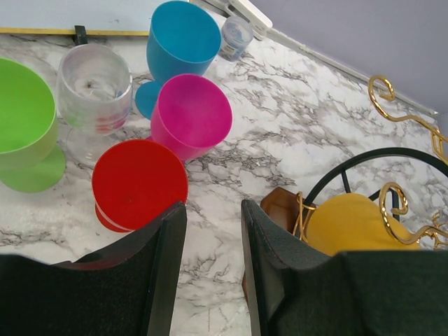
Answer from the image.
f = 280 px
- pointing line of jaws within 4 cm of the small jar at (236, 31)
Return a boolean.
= false
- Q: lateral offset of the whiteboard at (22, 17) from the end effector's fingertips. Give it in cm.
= left: 25.7
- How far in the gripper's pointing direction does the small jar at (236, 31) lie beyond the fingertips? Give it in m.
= 0.438
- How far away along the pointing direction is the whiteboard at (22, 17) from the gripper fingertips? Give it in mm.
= 304
